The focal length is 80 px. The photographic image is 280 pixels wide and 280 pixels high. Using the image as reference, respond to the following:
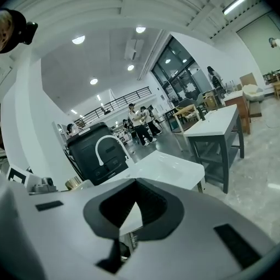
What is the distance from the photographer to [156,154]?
27.60 inches

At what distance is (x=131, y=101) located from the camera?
238.08 inches

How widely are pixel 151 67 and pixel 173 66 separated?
1.857 meters

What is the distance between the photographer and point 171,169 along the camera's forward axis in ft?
1.574

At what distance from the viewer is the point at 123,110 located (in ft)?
19.171

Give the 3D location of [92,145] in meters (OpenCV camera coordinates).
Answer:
(-0.507, 0.064, 0.808)

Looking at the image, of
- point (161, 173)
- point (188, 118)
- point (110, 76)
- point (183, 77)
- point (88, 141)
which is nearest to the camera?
point (161, 173)

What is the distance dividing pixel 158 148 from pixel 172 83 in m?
5.082

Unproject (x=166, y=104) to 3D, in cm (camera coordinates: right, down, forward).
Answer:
(209.0, -274.3, 600.9)

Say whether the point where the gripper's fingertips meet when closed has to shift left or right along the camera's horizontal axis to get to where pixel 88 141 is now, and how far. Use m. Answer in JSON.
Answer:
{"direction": "left", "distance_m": 0.541}

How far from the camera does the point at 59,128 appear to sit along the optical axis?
4.877ft

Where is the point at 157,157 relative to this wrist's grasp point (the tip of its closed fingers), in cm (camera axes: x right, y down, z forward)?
(15.3, 9.5, 55.4)

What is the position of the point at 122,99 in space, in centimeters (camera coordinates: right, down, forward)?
(-131.5, -315.4, 588.4)

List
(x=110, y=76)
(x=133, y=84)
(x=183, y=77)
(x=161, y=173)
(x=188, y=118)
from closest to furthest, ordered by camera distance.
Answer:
(x=161, y=173)
(x=188, y=118)
(x=183, y=77)
(x=110, y=76)
(x=133, y=84)

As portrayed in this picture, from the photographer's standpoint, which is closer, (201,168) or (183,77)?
(201,168)

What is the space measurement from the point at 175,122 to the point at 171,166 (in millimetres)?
2858

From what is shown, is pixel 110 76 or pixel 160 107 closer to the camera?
pixel 110 76

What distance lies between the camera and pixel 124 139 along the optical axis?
5480mm

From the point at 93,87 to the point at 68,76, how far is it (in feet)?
6.343

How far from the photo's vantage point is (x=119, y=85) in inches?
230.17

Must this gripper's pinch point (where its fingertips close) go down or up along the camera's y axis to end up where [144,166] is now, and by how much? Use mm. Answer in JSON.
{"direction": "down", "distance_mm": 169}

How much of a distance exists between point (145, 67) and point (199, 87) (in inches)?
158.53

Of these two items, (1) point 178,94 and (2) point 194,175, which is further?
(1) point 178,94

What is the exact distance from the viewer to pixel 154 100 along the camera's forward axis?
6.509m

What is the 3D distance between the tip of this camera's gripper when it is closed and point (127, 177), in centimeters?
56.7

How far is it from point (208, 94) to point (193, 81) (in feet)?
4.708

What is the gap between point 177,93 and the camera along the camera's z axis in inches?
194.59
